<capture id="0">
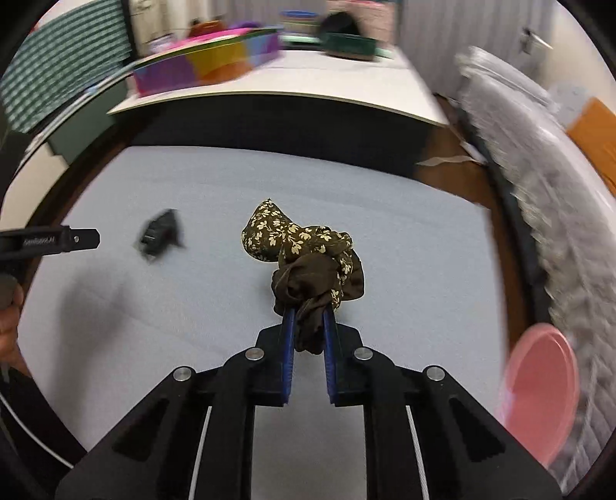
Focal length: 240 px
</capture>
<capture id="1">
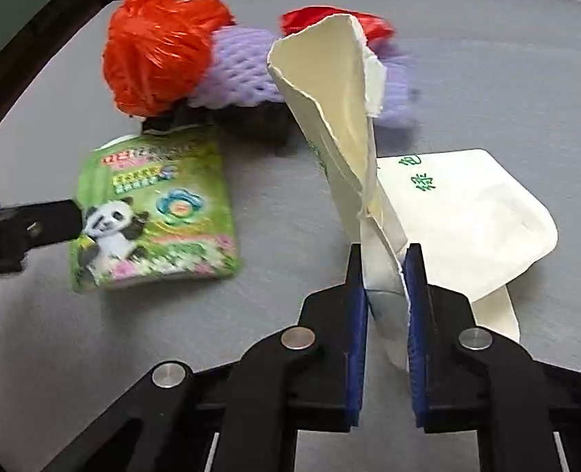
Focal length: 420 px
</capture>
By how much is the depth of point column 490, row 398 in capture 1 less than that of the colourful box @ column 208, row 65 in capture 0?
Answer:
18.4cm
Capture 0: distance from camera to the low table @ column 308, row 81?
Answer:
27.1cm
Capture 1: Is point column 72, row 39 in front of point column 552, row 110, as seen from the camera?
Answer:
no
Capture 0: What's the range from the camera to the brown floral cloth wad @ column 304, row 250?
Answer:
12.9cm
